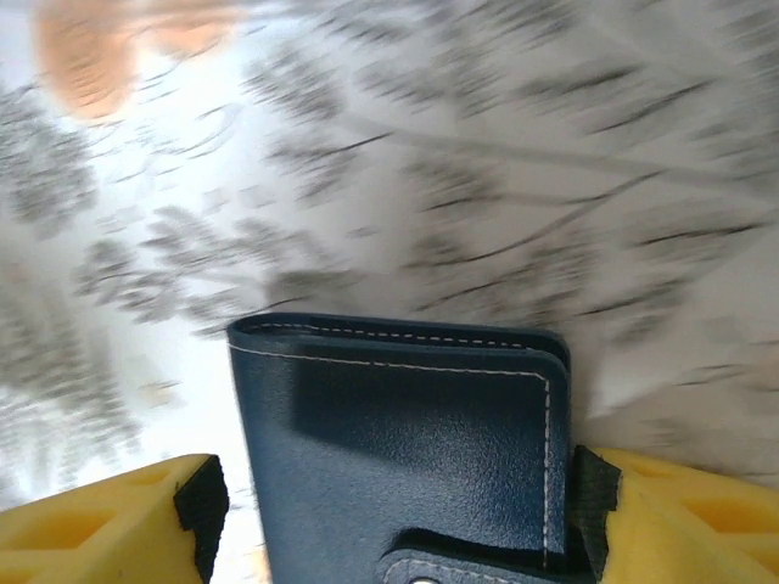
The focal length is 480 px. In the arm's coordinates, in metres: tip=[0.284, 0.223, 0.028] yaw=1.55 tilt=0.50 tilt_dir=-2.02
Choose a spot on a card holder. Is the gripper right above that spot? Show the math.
Card holder: at (402, 434)
Where the gripper would land: (399, 472)
Gap right in the picture ≈ 0.001 m
Gap up in the picture ≈ 0.009 m
Picture right, in the arm's axes = (cos(yaw), sin(yaw)) = (cos(1.55), sin(1.55)) = (0.021, 1.000)
Picture up, in the arm's axes = (-sin(yaw), cos(yaw)) = (-1.000, 0.021)
Move = gap right × picture right + gap up × picture up = 0.001 × (0.021, 1.000) + 0.009 × (-1.000, 0.021) = (-0.009, 0.001) m
Goal = tip + move = (0.284, 0.223) + (-0.009, 0.001) = (0.275, 0.224) m
Length of the move = √((-0.009)² + 0.001²) = 0.009 m
Lined up (within 0.02 m)? 0.009 < 0.02, so yes
